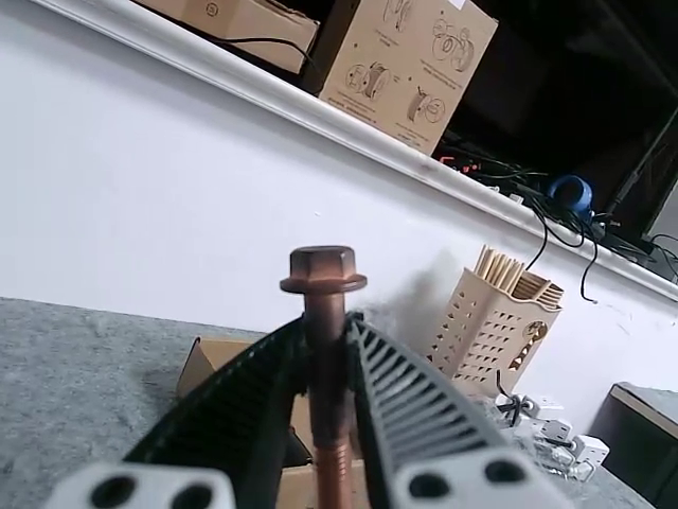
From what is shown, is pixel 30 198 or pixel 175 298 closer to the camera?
pixel 30 198

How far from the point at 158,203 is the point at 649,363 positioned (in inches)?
45.88

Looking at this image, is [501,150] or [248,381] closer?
[248,381]

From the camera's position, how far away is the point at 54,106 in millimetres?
439

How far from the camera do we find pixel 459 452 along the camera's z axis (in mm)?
83

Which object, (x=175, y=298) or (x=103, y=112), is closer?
(x=103, y=112)

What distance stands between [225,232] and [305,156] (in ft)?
0.434

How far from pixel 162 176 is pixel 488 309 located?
445 millimetres

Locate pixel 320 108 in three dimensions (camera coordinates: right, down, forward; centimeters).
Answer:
(-2.1, -16.7, 53.7)

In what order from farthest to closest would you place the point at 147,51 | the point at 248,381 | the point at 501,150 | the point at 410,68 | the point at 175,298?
the point at 501,150 > the point at 410,68 > the point at 175,298 > the point at 147,51 > the point at 248,381

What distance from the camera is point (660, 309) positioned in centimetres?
108.8

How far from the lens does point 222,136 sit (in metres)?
0.521

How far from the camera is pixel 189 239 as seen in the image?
0.532 metres

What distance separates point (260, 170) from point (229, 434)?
48.5 centimetres

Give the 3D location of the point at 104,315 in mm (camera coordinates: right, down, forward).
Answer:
(-246, 60, 505)

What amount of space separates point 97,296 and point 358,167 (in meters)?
0.338

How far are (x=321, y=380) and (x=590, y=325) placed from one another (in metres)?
1.014

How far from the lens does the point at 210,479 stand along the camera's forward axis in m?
0.077

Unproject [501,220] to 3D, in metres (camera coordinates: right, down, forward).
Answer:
(0.259, -0.060, 0.762)

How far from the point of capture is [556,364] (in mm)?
963

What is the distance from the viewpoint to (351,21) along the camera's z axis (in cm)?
58.7

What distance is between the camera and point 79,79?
443mm

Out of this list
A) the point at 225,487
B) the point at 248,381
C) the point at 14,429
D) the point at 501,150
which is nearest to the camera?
the point at 225,487
